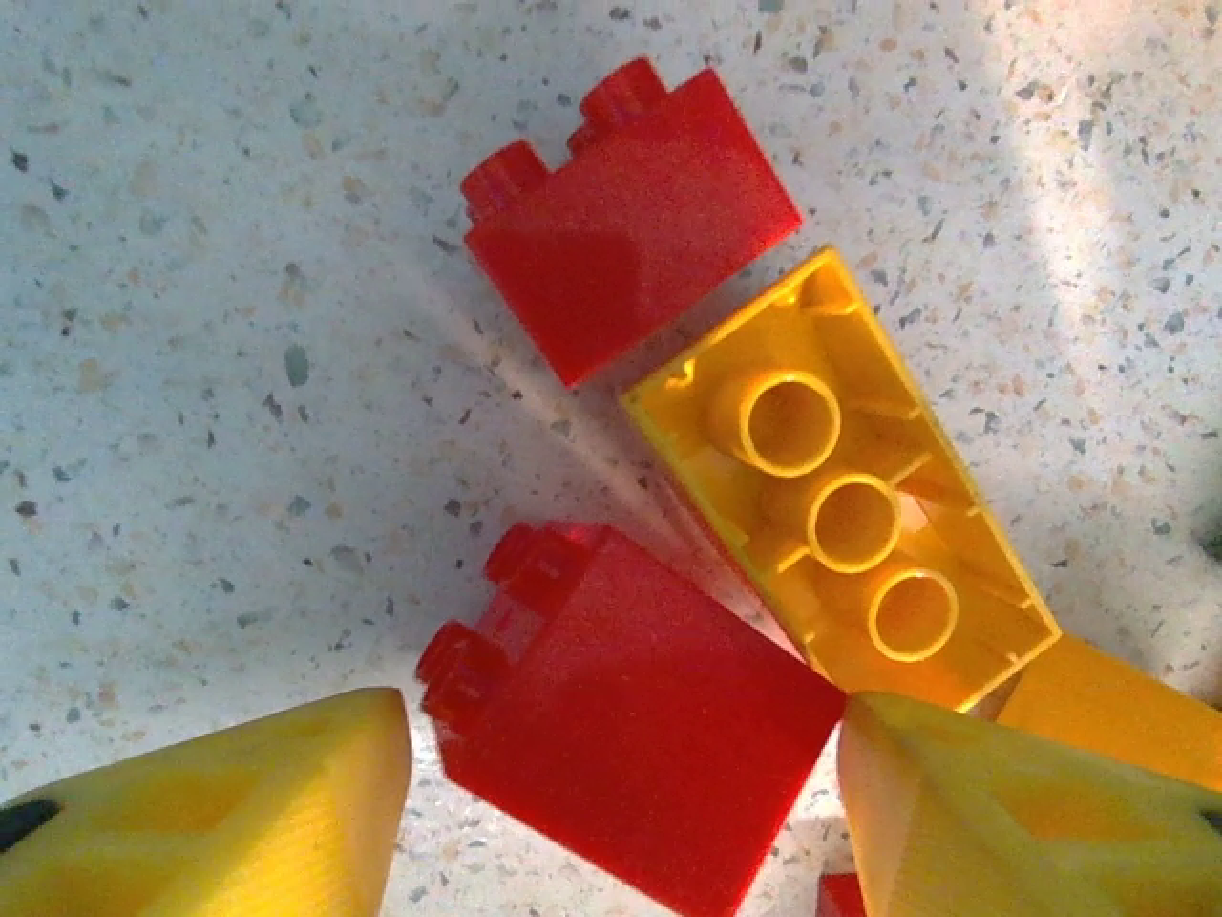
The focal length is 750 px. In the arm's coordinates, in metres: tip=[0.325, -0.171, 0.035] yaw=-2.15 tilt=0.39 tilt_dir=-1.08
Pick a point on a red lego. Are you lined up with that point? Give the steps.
Red lego: at (608, 705)
Where the gripper would land: (621, 730)
Error right in the image ≈ -0.003 m
Error up in the image ≈ 0.006 m
Image right, in the arm's axes = (cos(yaw), sin(yaw)) = (cos(-2.15), sin(-2.15)) = (-0.547, -0.837)
Image up, in the arm's axes = (-sin(yaw), cos(yaw)) = (0.837, -0.547)
Move = error right × image right + error up × image up = -0.003 × (-0.547, -0.837) + 0.006 × (0.837, -0.547) = (0.007, -0.001) m
Target = tip + move = (0.325, -0.171) + (0.007, -0.001) = (0.332, -0.172) m
Distance to move = √(0.007² + (-0.001)²) = 0.007 m
Lined up (within 0.02 m)? 0.007 < 0.02, so yes
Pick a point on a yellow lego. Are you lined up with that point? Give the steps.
Yellow lego: at (791, 421)
Where the gripper would land: (621, 730)
Error right in the image ≈ 0.023 m
Error up in the image ≈ 0.038 m
Image right, in the arm's axes = (cos(yaw), sin(yaw)) = (cos(-2.15), sin(-2.15)) = (-0.547, -0.837)
Image up, in the arm's axes = (-sin(yaw), cos(yaw)) = (0.837, -0.547)
Move = error right × image right + error up × image up = 0.023 × (-0.547, -0.837) + 0.038 × (0.837, -0.547) = (0.019, -0.040) m
Target = tip + move = (0.325, -0.171) + (0.019, -0.040) = (0.344, -0.211) m
Distance to move = √(0.019² + (-0.040)²) = 0.044 m
Lined up (within 0.02 m)? 0.044 ≥ 0.02, so no
